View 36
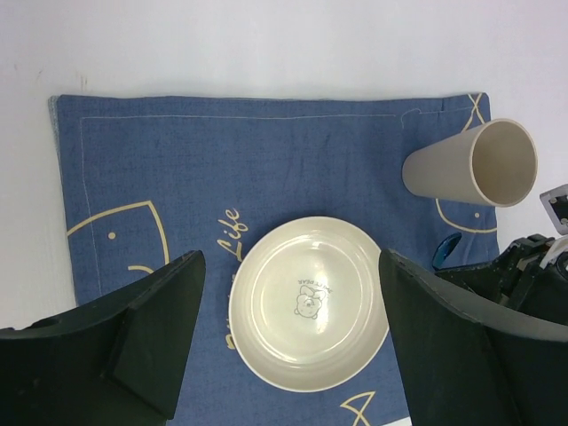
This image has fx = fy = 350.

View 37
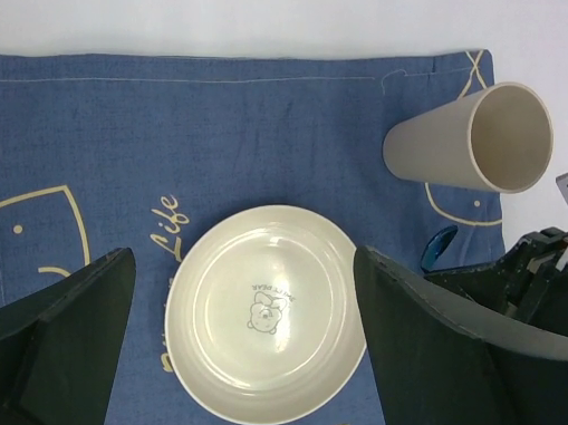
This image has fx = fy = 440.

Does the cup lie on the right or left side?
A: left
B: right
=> B
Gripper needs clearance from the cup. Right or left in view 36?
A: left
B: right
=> A
